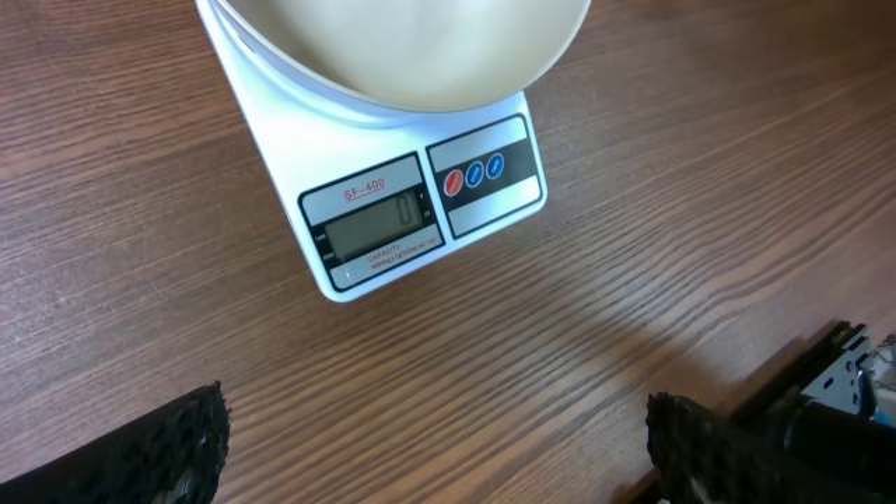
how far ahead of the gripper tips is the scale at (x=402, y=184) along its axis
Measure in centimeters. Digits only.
16.4
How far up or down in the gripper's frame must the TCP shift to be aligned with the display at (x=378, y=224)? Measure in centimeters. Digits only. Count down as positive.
2.0
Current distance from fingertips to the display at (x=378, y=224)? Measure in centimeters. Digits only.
15.8
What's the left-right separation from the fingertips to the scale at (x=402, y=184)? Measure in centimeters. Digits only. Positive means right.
-2.4
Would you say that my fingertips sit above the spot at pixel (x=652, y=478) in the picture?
yes
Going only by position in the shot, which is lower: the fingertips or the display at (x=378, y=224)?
the fingertips
